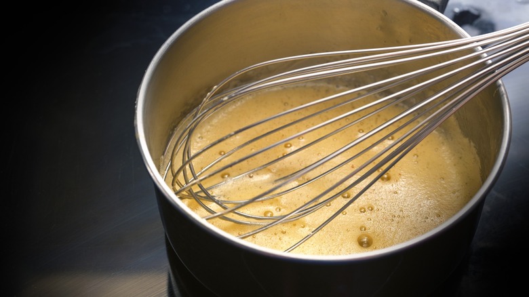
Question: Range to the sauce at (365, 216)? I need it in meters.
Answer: 0.367 m

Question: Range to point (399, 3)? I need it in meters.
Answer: 0.385 m

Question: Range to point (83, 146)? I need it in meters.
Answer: 0.403 m

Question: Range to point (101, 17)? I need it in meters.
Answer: 0.454 m

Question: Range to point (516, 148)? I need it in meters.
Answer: 0.396 m

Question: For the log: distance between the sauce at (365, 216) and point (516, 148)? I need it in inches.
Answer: 3.3 in

